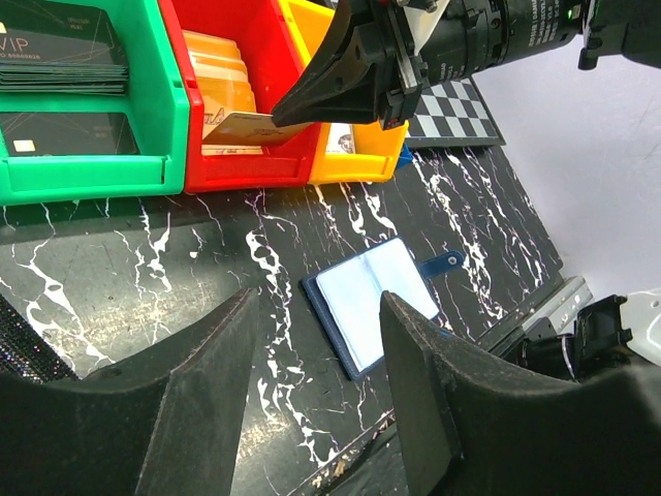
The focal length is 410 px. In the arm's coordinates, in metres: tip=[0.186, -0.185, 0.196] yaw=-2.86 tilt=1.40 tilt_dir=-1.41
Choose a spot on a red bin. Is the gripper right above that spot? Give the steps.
Red bin: pixel (222, 165)
Where the gripper would land: (169, 375)
Offset right in the image ≈ 0.000 m
Offset up in the image ≈ 0.151 m
Image right, in the arm's axes = (cos(yaw), sin(yaw)) = (cos(-2.86), sin(-2.86)) = (-0.961, -0.278)
Image up, in the arm's axes = (-sin(yaw), cos(yaw)) = (0.278, -0.961)
Move = offset right × image right + offset up × image up = 0.000 × (-0.961, -0.278) + 0.151 × (0.278, -0.961) = (0.042, -0.145) m
Goal = tip + move = (0.186, -0.185) + (0.042, -0.145) = (0.228, -0.330) m
Length of the move = √(0.042² + (-0.145)²) = 0.151 m
Lined up (within 0.02 m)? 0.151 ≥ 0.02, so no
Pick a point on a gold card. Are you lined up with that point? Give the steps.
Gold card: pixel (242, 127)
Where the gripper would land: (169, 375)
Offset right in the image ≈ 0.005 m
Offset up in the image ≈ 0.180 m
Image right, in the arm's axes = (cos(yaw), sin(yaw)) = (cos(-2.86), sin(-2.86)) = (-0.961, -0.278)
Image up, in the arm's axes = (-sin(yaw), cos(yaw)) = (0.278, -0.961)
Move = offset right × image right + offset up × image up = 0.005 × (-0.961, -0.278) + 0.180 × (0.278, -0.961) = (0.045, -0.174) m
Goal = tip + move = (0.186, -0.185) + (0.045, -0.174) = (0.231, -0.359) m
Length of the move = √(0.045² + (-0.174)²) = 0.180 m
Lined up (within 0.02 m)? 0.180 ≥ 0.02, so no
